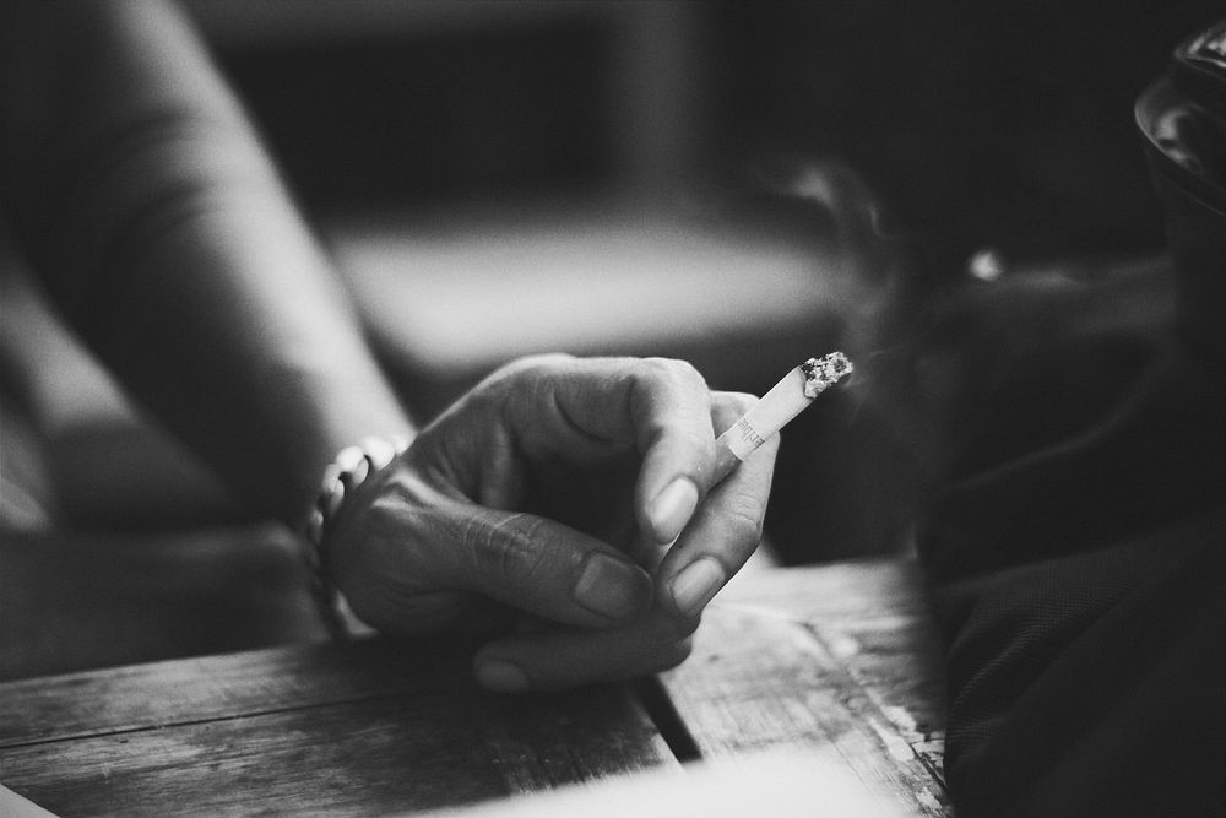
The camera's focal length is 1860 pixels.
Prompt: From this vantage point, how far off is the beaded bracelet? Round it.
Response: 60 centimetres

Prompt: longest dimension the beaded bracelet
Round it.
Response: 6 centimetres

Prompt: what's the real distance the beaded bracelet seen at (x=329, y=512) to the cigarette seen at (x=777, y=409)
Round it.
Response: 16 centimetres

